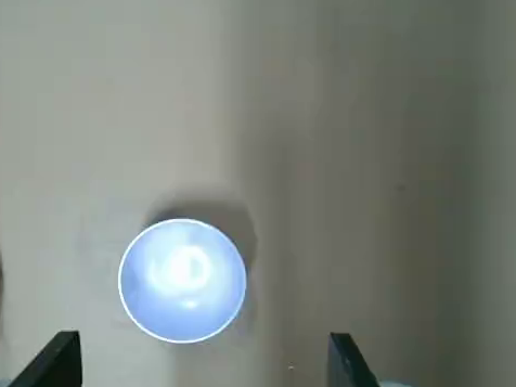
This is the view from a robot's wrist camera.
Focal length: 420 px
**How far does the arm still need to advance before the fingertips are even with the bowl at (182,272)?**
Roughly 13 inches ahead of the tips.

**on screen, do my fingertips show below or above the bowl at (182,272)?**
In the photo, the fingertips are below the bowl at (182,272).

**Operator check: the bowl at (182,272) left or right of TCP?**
Confirmed: left.

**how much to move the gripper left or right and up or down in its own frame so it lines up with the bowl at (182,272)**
It's 2 inches to the left and 3 inches down.

